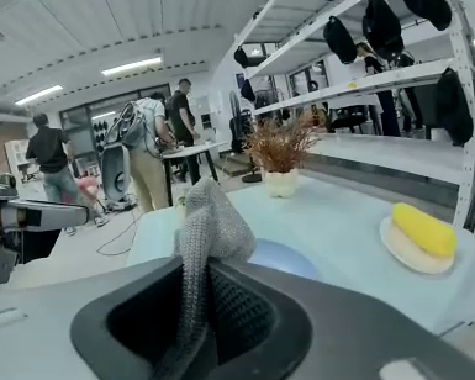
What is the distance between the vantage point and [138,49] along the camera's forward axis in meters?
2.542

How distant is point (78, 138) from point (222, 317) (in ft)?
19.536

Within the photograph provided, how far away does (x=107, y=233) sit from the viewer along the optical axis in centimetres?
192.6

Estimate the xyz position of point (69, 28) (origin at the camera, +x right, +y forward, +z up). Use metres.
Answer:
(-2.358, 1.364, 2.342)

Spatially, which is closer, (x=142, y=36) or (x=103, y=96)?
(x=142, y=36)

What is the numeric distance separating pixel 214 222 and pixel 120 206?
3108mm

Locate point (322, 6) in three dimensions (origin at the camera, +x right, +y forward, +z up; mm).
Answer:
(931, 1255, 1671)

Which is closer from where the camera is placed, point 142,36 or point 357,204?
point 357,204

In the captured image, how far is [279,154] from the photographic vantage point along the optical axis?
0.543 metres

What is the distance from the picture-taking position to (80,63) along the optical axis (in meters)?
2.184

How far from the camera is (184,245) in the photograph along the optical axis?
10.2 cm

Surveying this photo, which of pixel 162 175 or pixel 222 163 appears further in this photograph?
pixel 222 163

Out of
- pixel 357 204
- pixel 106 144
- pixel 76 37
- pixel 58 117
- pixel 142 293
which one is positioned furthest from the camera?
pixel 58 117

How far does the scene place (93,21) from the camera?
4.864ft

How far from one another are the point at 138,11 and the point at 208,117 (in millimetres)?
3285

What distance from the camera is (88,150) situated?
4.067m

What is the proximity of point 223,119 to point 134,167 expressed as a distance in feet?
12.536

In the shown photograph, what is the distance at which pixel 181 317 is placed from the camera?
9.3cm

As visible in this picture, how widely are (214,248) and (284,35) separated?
8.579ft

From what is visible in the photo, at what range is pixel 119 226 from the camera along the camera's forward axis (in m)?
2.097

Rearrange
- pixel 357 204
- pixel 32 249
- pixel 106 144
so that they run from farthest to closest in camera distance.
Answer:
pixel 106 144 > pixel 357 204 > pixel 32 249

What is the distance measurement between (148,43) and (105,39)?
2.741 feet

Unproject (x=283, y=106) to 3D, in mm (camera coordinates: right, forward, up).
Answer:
(435, 1588, 734)
